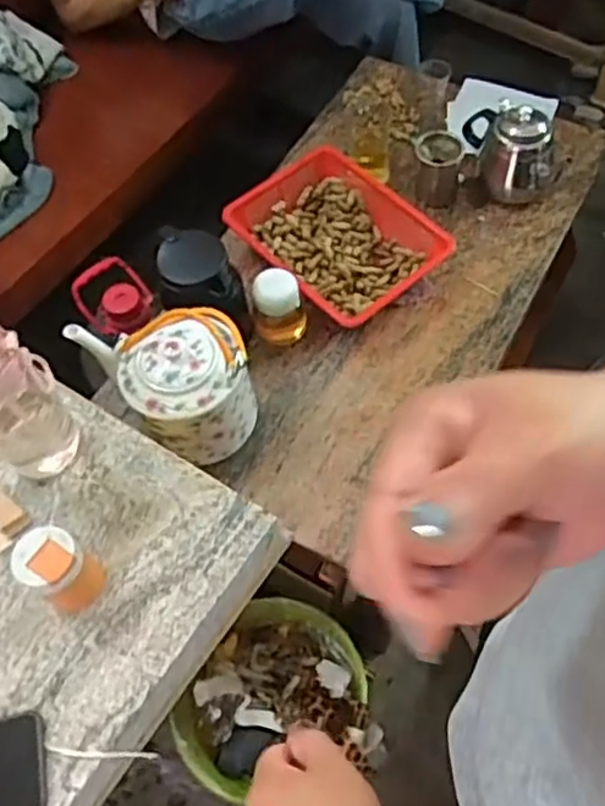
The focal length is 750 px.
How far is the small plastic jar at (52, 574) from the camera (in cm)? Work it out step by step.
Edge pixels: (19, 538), (100, 595)
True size ≈ 8.3 cm
Size in pixels = √((100 − 19)² + (595 − 538)²) = 99 px
Distance from the camera = focal length × true size ÷ size in pixels = 750 × 8.3 ÷ 99 = 62.9 cm
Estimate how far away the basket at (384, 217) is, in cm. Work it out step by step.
Edge pixels: (273, 174), (407, 291)
True size ≈ 27.9 cm
Size in pixels = √((407 − 273)² + (291 − 174)²) = 178 px
Distance from the camera = focal length × true size ÷ size in pixels = 750 × 27.9 ÷ 178 = 117.6 cm
